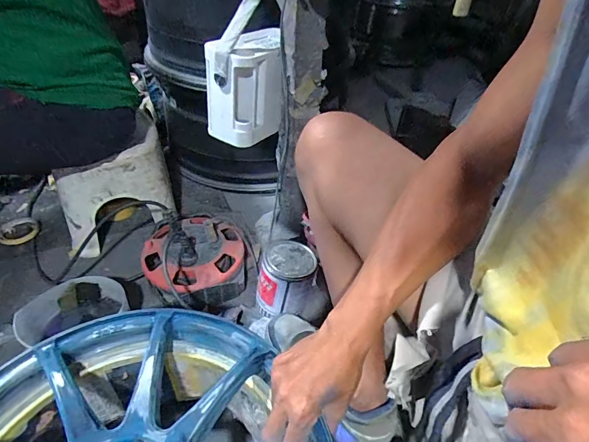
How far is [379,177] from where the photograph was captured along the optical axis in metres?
0.45

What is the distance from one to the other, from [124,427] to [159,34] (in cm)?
77.3

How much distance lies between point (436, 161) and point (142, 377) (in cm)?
41.5

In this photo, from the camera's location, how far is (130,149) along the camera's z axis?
741 mm

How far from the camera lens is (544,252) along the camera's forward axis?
11.35 inches

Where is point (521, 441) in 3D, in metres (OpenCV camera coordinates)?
(0.106, 0.103, 0.178)

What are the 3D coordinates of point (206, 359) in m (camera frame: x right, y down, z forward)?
(-0.120, 0.189, 0.517)

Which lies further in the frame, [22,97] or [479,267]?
[22,97]

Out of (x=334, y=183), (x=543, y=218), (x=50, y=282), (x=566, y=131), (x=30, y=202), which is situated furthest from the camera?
(x=30, y=202)

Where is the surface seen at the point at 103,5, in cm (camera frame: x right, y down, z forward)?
(-55.4, -62.6, 109.4)

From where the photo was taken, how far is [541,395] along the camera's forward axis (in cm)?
17.2

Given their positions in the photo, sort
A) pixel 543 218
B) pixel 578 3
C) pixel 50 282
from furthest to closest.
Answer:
pixel 50 282 > pixel 543 218 > pixel 578 3

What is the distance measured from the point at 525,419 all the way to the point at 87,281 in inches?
27.27

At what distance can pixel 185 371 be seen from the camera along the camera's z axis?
55.1 cm

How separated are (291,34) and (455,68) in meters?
1.26

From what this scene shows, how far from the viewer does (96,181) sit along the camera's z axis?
734 millimetres

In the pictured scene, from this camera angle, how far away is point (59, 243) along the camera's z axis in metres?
0.83

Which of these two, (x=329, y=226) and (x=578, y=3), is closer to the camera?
(x=578, y=3)

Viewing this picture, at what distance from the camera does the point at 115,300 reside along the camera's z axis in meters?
0.71

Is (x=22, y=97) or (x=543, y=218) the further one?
(x=22, y=97)

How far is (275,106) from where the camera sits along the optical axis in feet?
2.17

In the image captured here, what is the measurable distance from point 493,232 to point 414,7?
1312 mm

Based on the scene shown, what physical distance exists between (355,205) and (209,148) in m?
0.64
